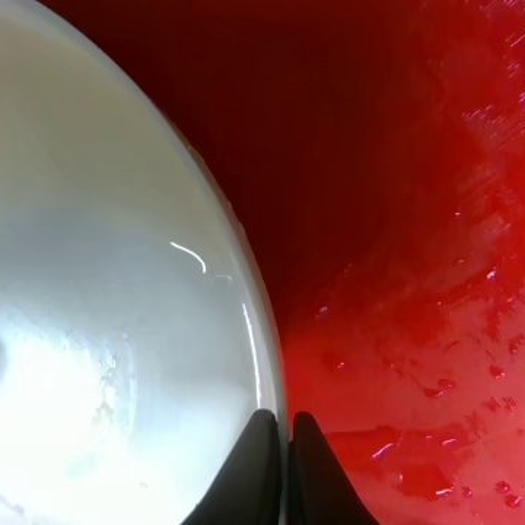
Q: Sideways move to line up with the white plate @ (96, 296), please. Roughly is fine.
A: left 2 inches
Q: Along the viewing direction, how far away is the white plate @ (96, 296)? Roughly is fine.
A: about 5 inches
